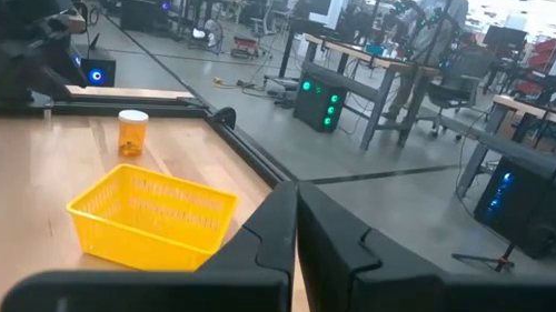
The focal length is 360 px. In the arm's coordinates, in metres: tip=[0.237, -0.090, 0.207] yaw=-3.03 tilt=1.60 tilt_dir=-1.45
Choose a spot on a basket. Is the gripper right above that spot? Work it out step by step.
Basket: pixel (155, 215)
Going straight down, the gripper lands: below the picture
Offset right in the picture: about -0.094 m
Offset up in the picture: about 0.290 m
Picture right, in the arm's axes = (cos(yaw), sin(yaw)) = (cos(-3.03), sin(-3.03)) = (-0.994, -0.111)
Picture up, in the arm's axes = (-sin(yaw), cos(yaw)) = (0.111, -0.994)
Move = offset right * picture right + offset up * picture up = -0.094 * (-0.994, -0.111) + 0.290 * (0.111, -0.994) = (0.126, -0.278) m
Goal = tip + move = (0.237, -0.090) + (0.126, -0.278) = (0.363, -0.368) m
Length of the move = sqrt(0.126^2 + (-0.278)^2) = 0.305 m
Lined up (within 0.02 m)? 0.305 >= 0.02, so no
